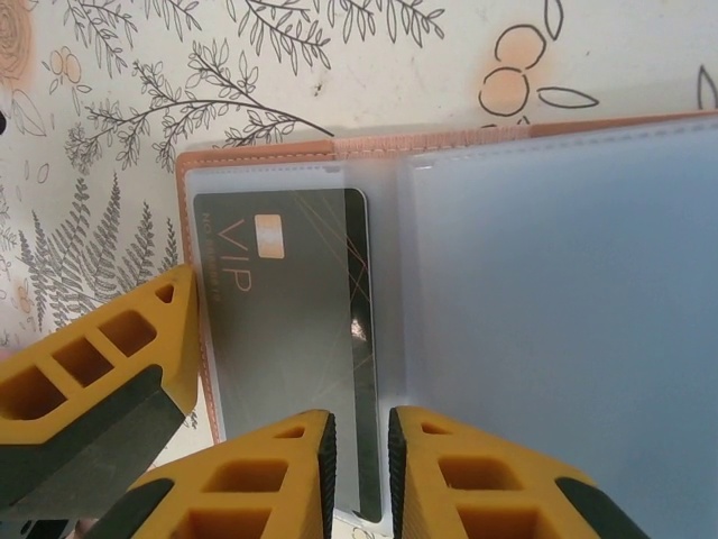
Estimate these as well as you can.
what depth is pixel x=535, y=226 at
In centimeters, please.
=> About 8.2cm.
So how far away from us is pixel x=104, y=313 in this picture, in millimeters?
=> Roughly 105mm.
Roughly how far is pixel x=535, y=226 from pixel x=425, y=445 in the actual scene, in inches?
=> Somewhere around 1.7in.
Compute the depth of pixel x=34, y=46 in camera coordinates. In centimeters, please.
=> It's 16.4cm away.
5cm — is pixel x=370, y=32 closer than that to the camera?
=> no
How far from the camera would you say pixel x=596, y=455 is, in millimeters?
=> Close to 84mm.
